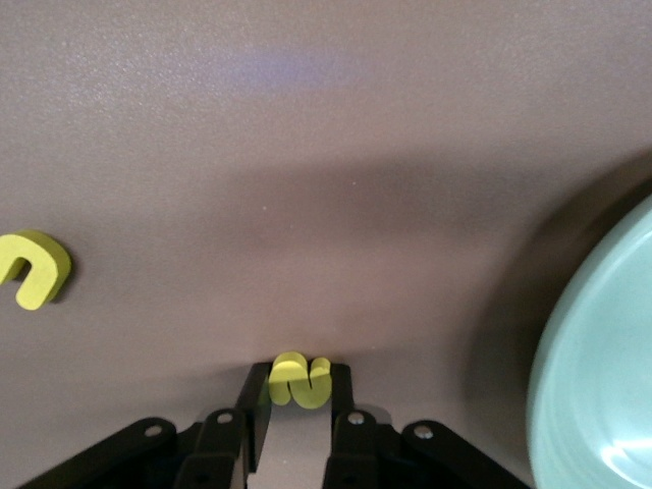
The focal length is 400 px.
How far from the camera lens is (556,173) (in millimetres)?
138

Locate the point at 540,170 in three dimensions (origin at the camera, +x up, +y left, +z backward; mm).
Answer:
(27, -74, -137)

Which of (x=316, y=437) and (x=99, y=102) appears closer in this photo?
(x=99, y=102)

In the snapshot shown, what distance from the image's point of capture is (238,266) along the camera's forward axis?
0.145 meters

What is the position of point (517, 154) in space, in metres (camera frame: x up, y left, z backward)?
(0.032, -0.065, -0.136)

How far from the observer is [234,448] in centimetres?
10.4

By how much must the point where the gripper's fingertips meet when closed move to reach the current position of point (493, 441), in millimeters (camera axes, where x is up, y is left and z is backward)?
(-23, -81, -2)

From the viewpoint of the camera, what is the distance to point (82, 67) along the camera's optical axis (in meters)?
0.127

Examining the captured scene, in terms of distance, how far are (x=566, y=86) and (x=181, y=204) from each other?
0.450 ft

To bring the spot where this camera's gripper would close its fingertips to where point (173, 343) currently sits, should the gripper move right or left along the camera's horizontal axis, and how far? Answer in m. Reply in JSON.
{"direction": "left", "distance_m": 0.049}

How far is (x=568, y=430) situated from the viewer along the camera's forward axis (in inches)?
6.18

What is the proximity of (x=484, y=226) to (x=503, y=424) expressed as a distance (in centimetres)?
8.6

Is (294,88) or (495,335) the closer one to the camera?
(294,88)

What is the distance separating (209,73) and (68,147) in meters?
0.055

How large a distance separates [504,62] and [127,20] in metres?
0.122

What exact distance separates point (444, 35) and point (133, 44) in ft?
0.328

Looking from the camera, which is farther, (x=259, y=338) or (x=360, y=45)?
(x=259, y=338)

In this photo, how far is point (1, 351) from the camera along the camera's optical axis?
0.498 feet

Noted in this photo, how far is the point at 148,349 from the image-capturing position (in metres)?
0.153

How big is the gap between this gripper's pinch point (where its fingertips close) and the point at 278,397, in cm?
1.6

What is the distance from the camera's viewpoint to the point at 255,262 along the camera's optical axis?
14.4 centimetres

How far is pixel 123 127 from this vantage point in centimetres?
13.2

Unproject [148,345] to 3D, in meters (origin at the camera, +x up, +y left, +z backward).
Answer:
(-0.039, 0.070, -0.152)

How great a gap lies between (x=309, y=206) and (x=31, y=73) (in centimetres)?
10.0

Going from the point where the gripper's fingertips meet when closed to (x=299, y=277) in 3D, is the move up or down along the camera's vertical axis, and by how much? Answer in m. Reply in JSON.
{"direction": "up", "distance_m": 0.048}
